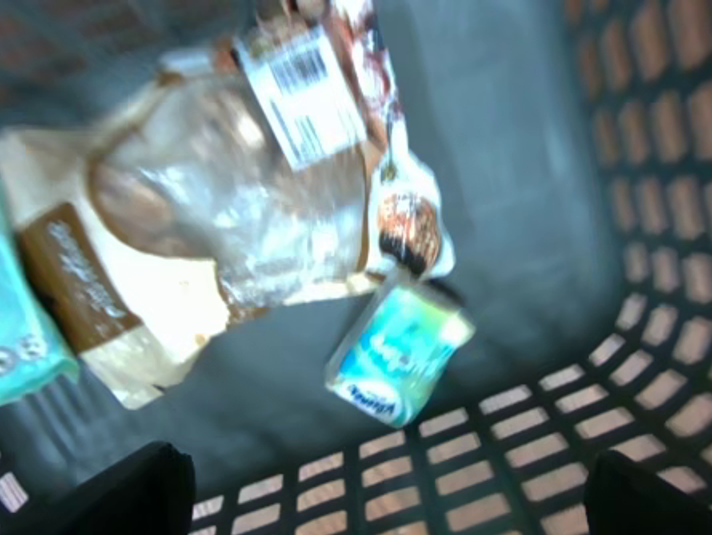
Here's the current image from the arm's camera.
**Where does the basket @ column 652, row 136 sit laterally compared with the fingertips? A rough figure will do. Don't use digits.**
right by one hundred fifteen millimetres

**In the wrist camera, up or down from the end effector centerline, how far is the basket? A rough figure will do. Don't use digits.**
up by thirty-three millimetres

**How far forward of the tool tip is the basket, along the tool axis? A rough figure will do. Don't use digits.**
one hundred fifty-eight millimetres

